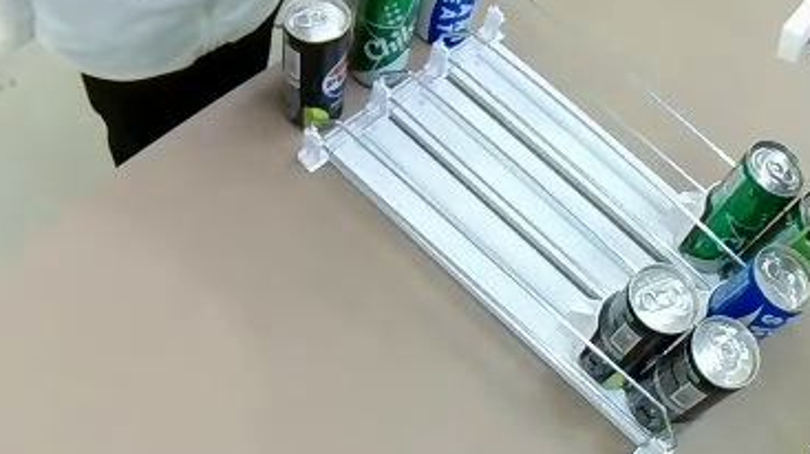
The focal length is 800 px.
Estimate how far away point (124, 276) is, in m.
0.562
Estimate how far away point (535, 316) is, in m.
0.628
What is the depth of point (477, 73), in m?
0.723
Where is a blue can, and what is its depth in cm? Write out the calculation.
Pixel: (771, 289)
Edge pixels: (742, 268), (789, 321)
Apparent span = sqrt((789 - 742)^2 + (321 - 268)^2) = 71 px
True span ≈ 4.9 cm
Distance from the camera = focal length * true span / apparent span = 800 * 4.9 / 71 = 55.2 cm
